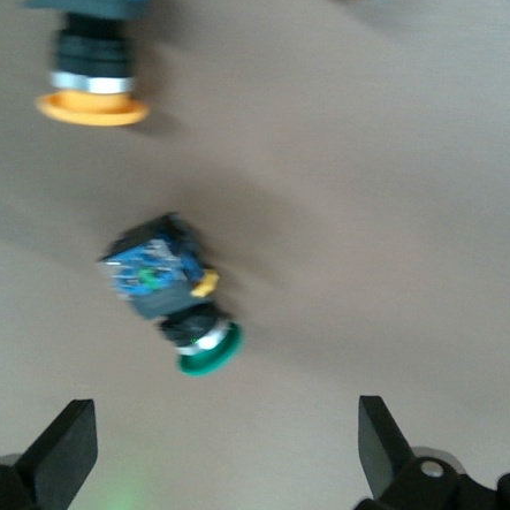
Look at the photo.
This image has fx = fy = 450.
With respect to the gripper, is the green button located at (168,291) located on the left or on the right?
left
how much to nudge the hand left or right for the yellow button located at (91,61)
Answer in centimetres.
5.0 centimeters to the left
Please tell me if, in the camera image, the end effector must shift up or down to be aimed at the green button located at (168,291).
up
